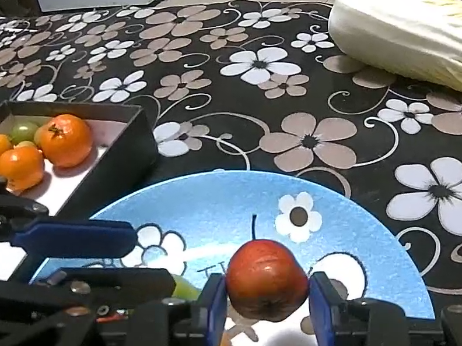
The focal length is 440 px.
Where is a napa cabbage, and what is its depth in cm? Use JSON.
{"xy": [439, 53], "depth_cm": 30.8}
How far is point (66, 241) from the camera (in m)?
0.17
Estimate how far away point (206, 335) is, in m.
0.10
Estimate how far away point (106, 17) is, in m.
0.58
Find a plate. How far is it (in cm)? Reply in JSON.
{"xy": [200, 216], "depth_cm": 24.8}
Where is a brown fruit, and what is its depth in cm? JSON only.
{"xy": [266, 282], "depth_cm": 13.7}
